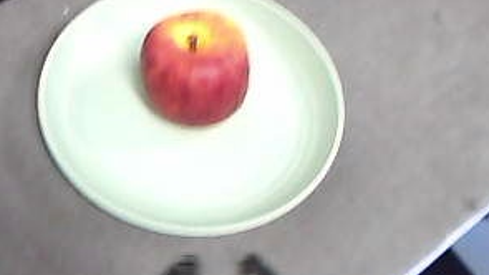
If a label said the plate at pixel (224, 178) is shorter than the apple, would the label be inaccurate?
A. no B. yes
B.
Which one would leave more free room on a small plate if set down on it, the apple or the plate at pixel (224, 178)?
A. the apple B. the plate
A.
